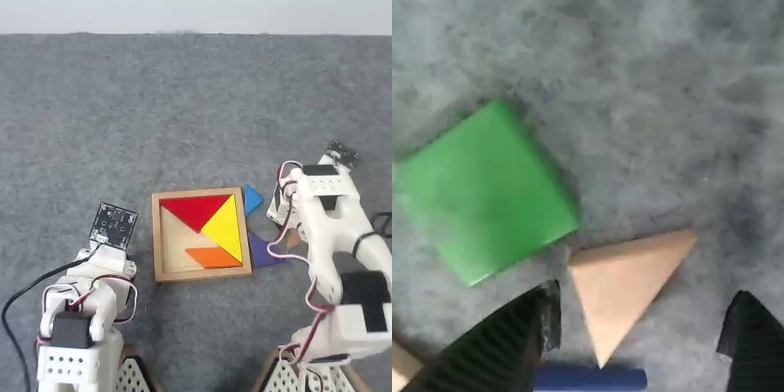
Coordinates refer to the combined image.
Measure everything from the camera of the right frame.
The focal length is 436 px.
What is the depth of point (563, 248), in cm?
12.1
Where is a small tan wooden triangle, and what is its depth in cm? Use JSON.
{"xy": [626, 274], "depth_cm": 11.2}
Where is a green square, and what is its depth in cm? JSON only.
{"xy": [484, 192], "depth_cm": 10.3}
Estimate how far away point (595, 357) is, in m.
0.135
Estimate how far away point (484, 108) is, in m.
0.098
